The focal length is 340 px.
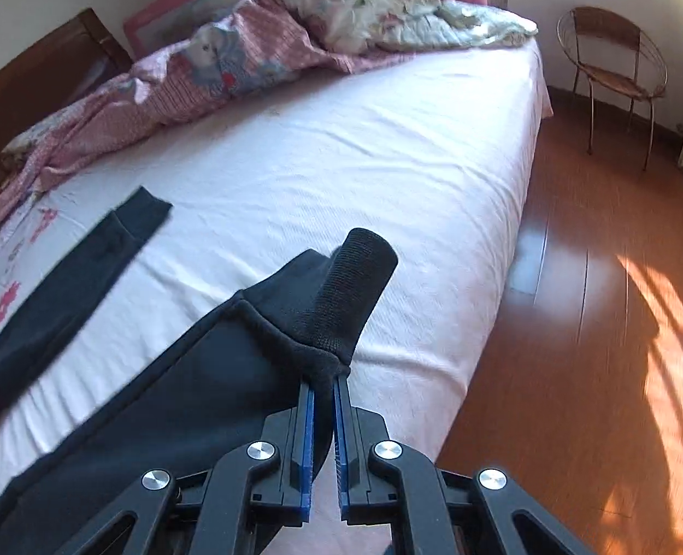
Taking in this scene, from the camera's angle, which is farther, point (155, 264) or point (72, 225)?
point (72, 225)

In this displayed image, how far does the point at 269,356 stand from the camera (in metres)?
0.182

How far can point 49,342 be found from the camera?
0.235 meters

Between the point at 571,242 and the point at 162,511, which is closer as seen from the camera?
the point at 162,511

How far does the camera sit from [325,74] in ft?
1.537

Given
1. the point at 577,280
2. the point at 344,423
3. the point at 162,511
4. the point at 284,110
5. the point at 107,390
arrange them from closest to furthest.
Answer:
the point at 162,511, the point at 344,423, the point at 107,390, the point at 284,110, the point at 577,280

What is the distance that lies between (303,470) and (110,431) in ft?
0.638

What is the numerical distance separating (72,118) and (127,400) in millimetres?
981

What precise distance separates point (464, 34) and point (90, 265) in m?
0.669

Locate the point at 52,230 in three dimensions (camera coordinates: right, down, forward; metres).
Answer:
(-0.538, -0.104, 0.458)

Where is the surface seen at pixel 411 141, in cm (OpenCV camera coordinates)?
(6.8, -13.1, 30.3)

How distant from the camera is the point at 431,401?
169 millimetres

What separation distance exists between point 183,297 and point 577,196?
1.127 m

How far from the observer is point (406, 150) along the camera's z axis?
29.4 centimetres

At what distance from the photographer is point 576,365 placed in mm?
593

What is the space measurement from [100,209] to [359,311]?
47.2cm

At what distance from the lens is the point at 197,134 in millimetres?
456

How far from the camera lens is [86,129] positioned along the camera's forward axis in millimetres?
630

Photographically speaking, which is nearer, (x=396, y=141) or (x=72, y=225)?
(x=396, y=141)

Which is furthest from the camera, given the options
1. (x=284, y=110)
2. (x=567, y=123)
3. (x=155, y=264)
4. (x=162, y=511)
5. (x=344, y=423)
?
(x=567, y=123)

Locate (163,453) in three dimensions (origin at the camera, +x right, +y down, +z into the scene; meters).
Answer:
(-0.106, 0.104, 0.162)

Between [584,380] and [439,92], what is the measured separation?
633 millimetres

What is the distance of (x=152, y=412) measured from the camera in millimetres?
181
